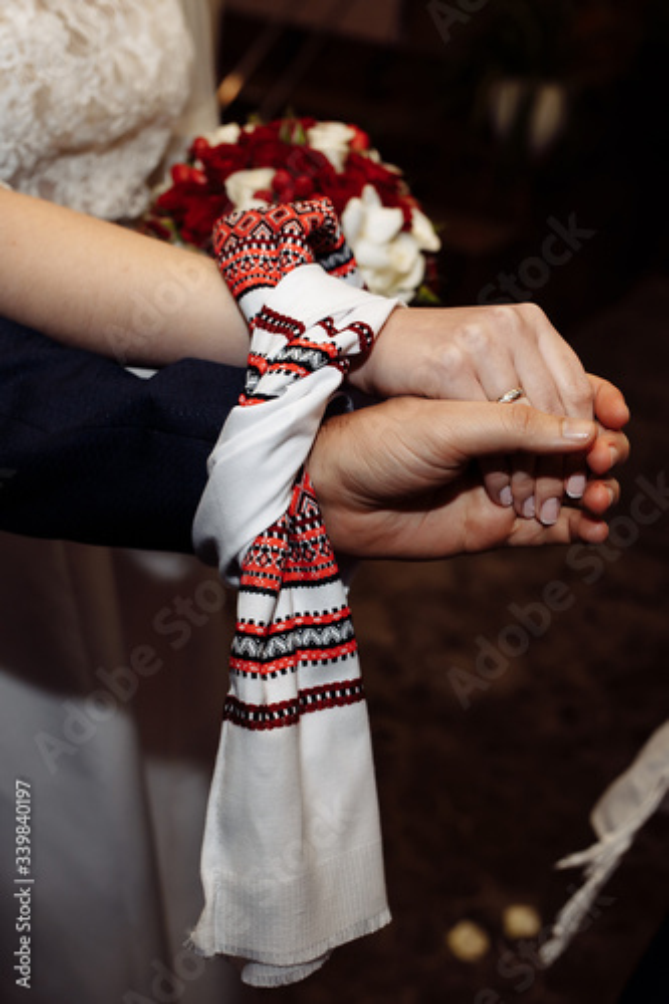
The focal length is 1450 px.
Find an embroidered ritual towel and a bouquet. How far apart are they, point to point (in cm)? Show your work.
Embroidered ritual towel: at (288, 617), depth ≈ 77.7 cm
Bouquet: at (298, 179), depth ≈ 97.7 cm
Difference across the image ≈ 27.9 cm
Depth difference = 97.7 − 77.7 = 20.0 cm
Distance = √(difference across the image² + depth difference²) = √(27.9² + 20.0²) = 34.3 cm
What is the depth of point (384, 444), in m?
0.78
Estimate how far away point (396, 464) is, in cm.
78.2
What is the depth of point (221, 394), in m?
0.81
